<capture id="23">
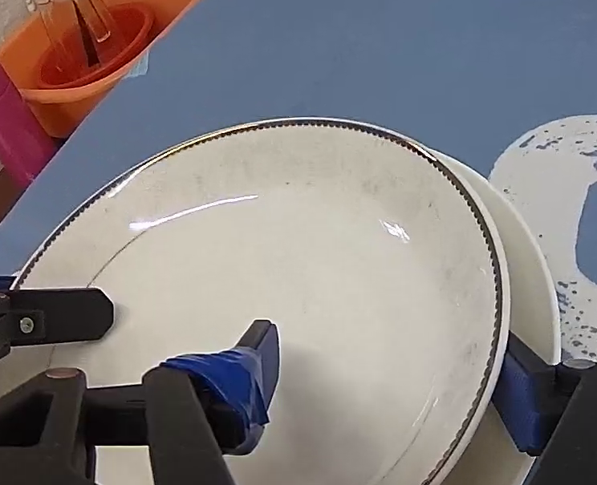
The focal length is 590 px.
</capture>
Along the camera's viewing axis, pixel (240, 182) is 200 mm out.
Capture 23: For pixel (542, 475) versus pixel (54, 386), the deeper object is pixel (54, 386).
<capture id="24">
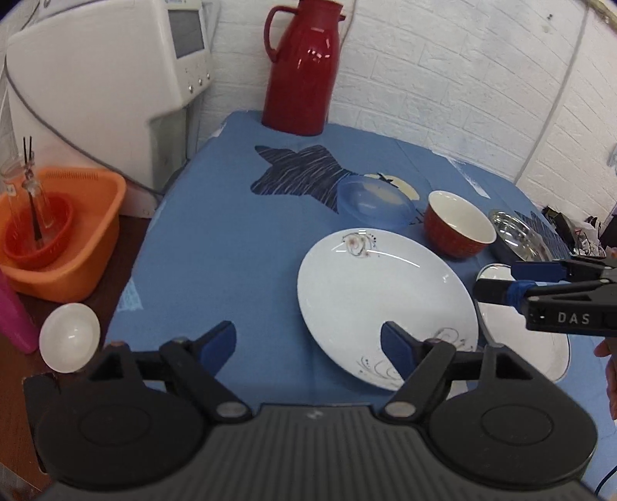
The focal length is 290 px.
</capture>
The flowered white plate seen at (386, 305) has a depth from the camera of 280 mm.
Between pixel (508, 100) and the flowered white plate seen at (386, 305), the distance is 748 mm.
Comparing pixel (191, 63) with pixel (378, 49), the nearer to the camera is pixel (191, 63).
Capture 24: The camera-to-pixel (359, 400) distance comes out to 204 mm.
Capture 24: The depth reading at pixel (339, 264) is 285 mm.
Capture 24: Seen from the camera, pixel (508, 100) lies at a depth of 593 mm.
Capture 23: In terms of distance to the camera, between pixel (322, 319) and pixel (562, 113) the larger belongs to pixel (562, 113).
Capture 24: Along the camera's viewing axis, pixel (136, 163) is 442 mm out.
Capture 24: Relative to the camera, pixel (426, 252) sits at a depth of 307 mm.
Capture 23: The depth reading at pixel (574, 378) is 92 mm.
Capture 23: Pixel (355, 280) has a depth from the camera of 168 mm.
